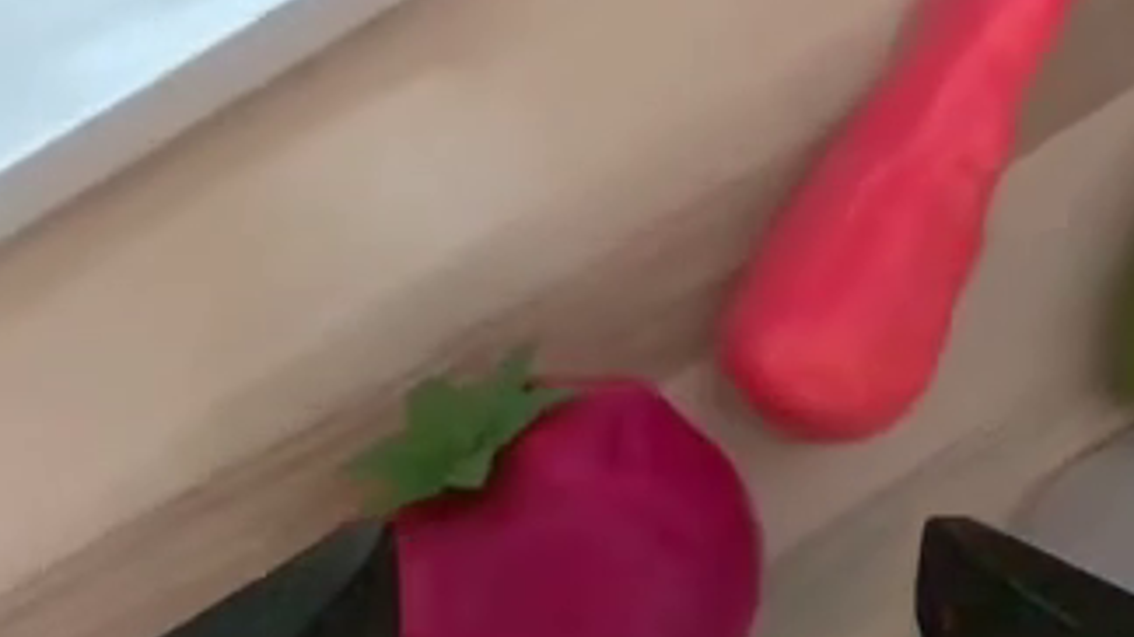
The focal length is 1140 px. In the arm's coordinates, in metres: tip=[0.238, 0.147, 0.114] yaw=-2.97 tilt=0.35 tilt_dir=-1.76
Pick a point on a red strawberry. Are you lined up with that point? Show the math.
Red strawberry: at (579, 572)
Where the gripper would land: (571, 496)
Gap right in the image ≈ 0.001 m
Gap up in the image ≈ -0.012 m
Image right, in the arm's axes = (cos(yaw), sin(yaw)) = (cos(-2.97), sin(-2.97)) = (-0.985, -0.171)
Image up, in the arm's axes = (-sin(yaw), cos(yaw)) = (0.171, -0.985)
Move = gap right × image right + gap up × image up = 0.001 × (-0.985, -0.171) + (-0.012) × (0.171, -0.985) = (-0.003, 0.012) m
Target = tip + move = (0.238, 0.147) + (-0.003, 0.012) = (0.235, 0.159) m
Distance to move = √((-0.003)² + 0.012²) = 0.012 m
Lined up (within 0.02 m)? 0.012 < 0.02, so yes
